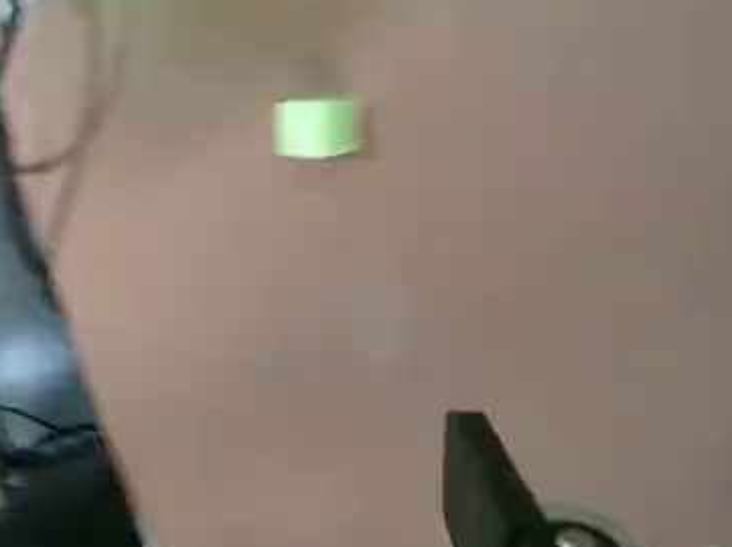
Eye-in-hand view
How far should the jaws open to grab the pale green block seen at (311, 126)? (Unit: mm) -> Approximately 24 mm.
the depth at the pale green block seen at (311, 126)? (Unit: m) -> The camera is 0.324 m from the pale green block seen at (311, 126).
